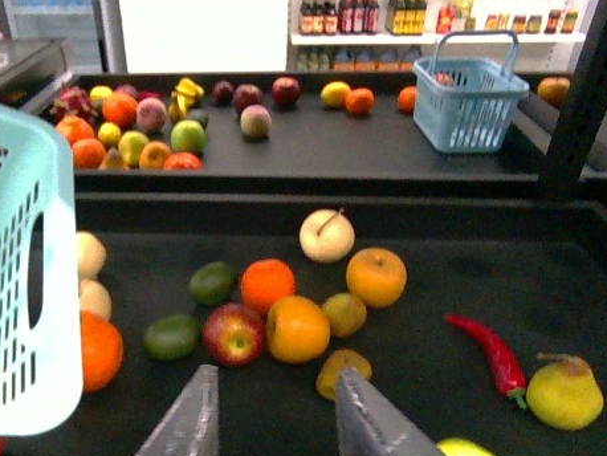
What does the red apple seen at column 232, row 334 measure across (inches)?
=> Around 3 in across.
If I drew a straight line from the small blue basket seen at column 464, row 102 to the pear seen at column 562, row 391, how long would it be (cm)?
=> About 79 cm apart.
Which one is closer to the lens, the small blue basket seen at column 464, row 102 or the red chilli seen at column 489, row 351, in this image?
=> That would be the red chilli.
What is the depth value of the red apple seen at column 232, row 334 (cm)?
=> It's roughly 66 cm from the lens.
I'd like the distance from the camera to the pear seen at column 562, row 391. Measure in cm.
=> About 56 cm from the camera.
